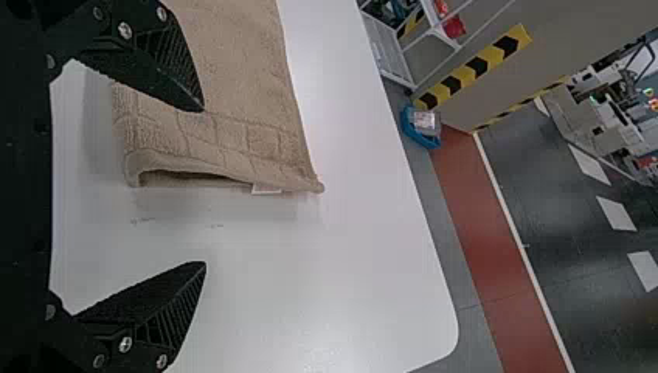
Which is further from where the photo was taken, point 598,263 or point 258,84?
point 598,263

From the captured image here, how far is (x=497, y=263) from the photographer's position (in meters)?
2.273

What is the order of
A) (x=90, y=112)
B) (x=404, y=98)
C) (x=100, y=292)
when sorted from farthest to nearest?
(x=404, y=98) > (x=90, y=112) > (x=100, y=292)

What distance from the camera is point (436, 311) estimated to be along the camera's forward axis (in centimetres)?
36.9

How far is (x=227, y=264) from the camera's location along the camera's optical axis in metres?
0.251

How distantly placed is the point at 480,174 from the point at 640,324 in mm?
3174

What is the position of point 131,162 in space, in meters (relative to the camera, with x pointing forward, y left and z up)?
(0.215, 0.131, 0.015)

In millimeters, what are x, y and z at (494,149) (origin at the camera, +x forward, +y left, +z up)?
(3187, -1521, 333)

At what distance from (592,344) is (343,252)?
3.446 meters

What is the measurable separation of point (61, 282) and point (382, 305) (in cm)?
25.0

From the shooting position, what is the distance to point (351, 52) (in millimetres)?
491

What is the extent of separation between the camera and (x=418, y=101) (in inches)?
93.94

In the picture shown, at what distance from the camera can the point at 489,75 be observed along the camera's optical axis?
2.174 m

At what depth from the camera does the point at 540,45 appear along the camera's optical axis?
78.32 inches

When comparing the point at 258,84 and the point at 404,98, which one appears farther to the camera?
the point at 404,98

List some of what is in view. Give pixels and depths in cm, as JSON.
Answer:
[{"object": "small white tag", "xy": [266, 188], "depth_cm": 28.7}]

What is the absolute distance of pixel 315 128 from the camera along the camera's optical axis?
37.1 centimetres

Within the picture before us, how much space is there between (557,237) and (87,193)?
397.7 cm
